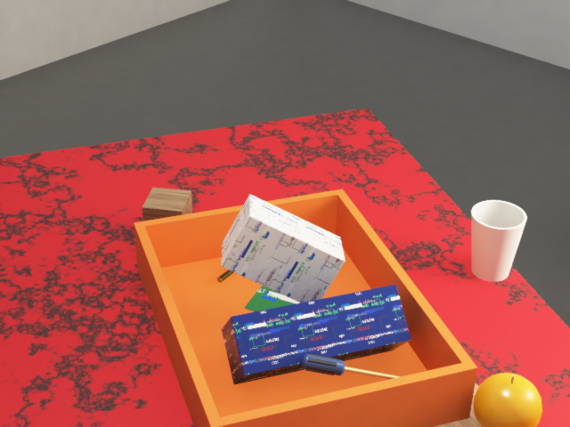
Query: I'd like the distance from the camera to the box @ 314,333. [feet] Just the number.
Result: 3.6
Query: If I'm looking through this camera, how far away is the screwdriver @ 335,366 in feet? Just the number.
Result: 3.5
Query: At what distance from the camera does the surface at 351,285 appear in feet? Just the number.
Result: 4.2
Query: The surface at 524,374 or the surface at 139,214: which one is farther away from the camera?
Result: surface at 139,214
